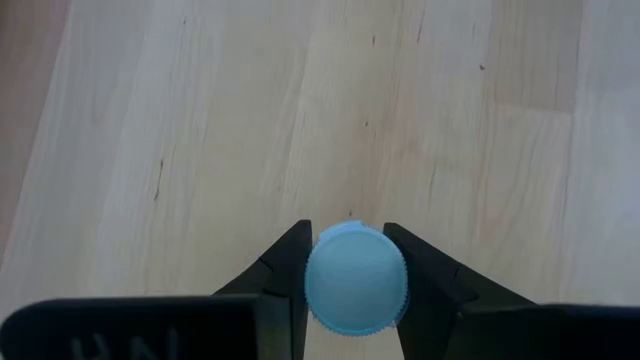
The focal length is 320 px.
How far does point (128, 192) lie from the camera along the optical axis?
0.562ft

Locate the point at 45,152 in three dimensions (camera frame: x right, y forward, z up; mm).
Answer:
(-153, 176, 17)

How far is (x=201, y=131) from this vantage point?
0.568 ft

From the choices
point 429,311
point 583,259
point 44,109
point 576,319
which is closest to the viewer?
point 576,319

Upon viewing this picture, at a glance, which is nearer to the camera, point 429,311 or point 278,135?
point 429,311

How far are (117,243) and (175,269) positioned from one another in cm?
3.5

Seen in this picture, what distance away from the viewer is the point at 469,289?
62 millimetres

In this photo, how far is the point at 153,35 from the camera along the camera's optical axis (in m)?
0.181

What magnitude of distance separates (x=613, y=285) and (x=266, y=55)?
20.9 centimetres

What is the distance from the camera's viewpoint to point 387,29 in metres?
0.175

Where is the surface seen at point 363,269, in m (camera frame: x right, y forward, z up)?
(0.010, 0.080, -0.021)

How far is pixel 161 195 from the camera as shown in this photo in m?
0.170

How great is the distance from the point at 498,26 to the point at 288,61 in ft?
0.375

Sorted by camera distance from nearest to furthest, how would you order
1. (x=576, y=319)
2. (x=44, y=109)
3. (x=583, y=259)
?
1. (x=576, y=319)
2. (x=583, y=259)
3. (x=44, y=109)

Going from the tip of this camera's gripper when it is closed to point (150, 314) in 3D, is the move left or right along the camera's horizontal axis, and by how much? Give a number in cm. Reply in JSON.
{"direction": "left", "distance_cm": 2.9}

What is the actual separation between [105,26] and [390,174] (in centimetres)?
18.1

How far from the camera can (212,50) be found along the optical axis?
178 millimetres

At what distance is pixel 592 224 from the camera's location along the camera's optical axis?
158mm

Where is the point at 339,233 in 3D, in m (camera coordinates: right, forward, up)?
(0.004, 0.082, -0.013)

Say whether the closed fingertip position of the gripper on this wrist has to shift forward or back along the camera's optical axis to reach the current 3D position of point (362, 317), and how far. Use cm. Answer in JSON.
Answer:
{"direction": "back", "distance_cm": 3.1}

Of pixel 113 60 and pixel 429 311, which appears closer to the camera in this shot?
pixel 429 311

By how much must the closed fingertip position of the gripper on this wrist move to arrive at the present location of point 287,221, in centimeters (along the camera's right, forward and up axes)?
(-2.8, 5.6, -0.1)

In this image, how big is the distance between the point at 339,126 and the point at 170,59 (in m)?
0.102

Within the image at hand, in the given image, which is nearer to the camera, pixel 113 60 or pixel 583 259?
pixel 583 259

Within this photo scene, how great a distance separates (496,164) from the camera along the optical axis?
0.164 meters

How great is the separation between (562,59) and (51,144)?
279 mm

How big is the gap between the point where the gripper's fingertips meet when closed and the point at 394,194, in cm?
6.2
